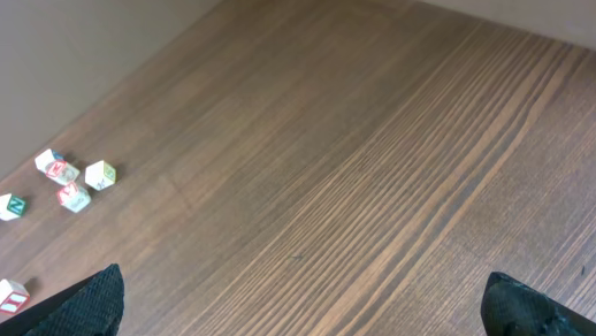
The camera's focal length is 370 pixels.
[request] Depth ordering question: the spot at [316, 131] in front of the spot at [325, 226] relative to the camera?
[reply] no
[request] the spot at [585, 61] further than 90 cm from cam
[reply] no
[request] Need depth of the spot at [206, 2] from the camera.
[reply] roughly 76.8 cm
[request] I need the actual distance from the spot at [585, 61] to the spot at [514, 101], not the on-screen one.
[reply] roughly 10.4 cm
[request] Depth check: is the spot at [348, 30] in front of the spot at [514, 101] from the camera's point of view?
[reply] no
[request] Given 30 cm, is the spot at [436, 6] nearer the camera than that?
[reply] no
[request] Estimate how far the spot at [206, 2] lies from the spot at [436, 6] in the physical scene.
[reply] roughly 46.1 cm
